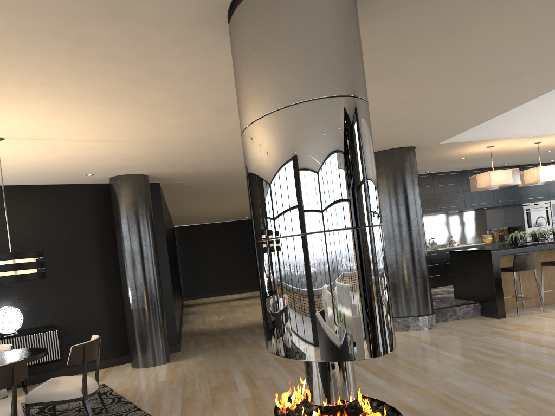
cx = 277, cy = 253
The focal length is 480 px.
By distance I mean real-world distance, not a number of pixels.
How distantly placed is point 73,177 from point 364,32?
4.84 metres

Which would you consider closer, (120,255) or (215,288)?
(120,255)

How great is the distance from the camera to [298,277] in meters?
2.23

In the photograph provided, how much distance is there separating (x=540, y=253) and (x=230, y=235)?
1161 centimetres

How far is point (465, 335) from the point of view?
6.46 metres

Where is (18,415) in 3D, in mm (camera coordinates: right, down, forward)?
(-2063, 1284, 3806)

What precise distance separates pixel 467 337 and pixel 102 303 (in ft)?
16.9

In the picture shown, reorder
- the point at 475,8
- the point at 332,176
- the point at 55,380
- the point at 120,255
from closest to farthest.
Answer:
the point at 332,176
the point at 475,8
the point at 55,380
the point at 120,255

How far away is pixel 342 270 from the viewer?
214cm

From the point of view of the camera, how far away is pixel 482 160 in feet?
31.2

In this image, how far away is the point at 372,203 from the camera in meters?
2.20

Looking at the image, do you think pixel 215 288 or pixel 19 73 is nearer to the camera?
pixel 19 73

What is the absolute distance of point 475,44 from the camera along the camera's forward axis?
3.45 m

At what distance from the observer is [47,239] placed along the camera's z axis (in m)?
6.73

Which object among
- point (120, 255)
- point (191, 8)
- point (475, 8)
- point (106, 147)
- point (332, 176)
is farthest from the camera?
point (120, 255)

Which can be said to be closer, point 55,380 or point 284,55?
point 284,55

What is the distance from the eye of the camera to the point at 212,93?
12.6 feet

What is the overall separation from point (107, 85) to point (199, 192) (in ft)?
19.5

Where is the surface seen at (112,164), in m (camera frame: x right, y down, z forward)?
(-2.07, -1.12, 6.00)

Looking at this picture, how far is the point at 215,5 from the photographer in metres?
2.50

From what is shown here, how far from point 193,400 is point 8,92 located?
323 cm

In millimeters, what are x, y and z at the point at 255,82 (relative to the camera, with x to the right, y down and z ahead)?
(-110, -838, 2340)

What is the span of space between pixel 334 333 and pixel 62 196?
589 cm
